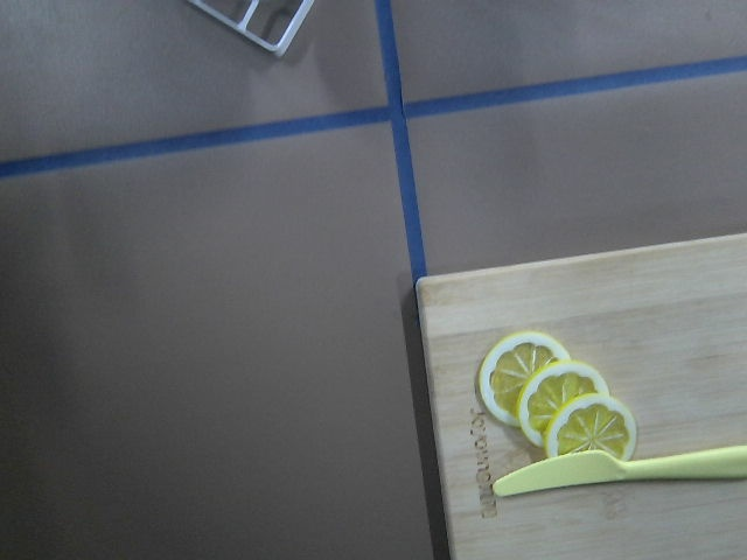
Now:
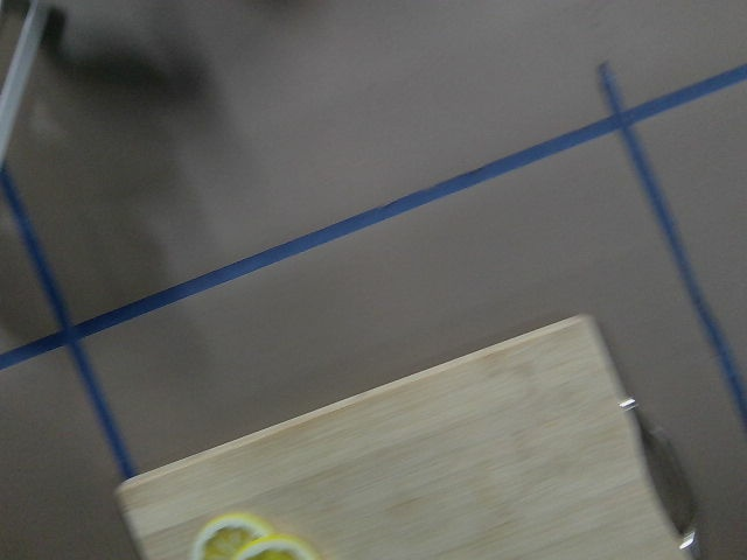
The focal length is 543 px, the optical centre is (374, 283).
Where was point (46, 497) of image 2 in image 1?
[329, 276]
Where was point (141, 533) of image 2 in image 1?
[434, 333]
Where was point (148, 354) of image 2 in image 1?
[475, 152]
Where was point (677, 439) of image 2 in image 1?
out of view
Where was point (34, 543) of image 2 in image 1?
[304, 320]
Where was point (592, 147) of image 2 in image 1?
out of view
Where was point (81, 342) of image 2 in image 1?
[405, 122]
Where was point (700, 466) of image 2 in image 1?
out of view
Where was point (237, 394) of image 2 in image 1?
[556, 216]
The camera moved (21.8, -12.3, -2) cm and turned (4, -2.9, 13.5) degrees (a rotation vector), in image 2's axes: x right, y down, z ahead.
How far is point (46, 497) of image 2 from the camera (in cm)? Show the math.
Match in image 1: (329, 276)
Lens distortion: small
Without the rotation = (329, 276) rotated by (-4, 2.9, -13.5) degrees = (360, 321)
Disparity in x = 360 - 46 = 314 px
Pixels from centre = 360 - 374 = -14 px
Depth = (focal length · move right - pixels from centre · move ahead) / disparity = (543 · 21.8 - (-14) · (-2)) / 314 = (11837.4 - 28) / 314 = 11809.4 / 314 = 37.6 cm
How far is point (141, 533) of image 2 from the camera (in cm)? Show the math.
Match in image 1: (434, 333)
Lens distortion: small
Without the rotation = (434, 333) rotated by (-4, 2.9, -13.5) degrees = (477, 353)
Disparity in x = 477 - 141 = 336 px
Pixels from centre = 477 - 374 = 103 px
Depth = (focal length · move right - pixels from centre · move ahead) / disparity = (543 · 21.8 - 103 · (-2)) / 336 = (11837.4 - (-206)) / 336 = 12043.4 / 336 = 35.8 cm
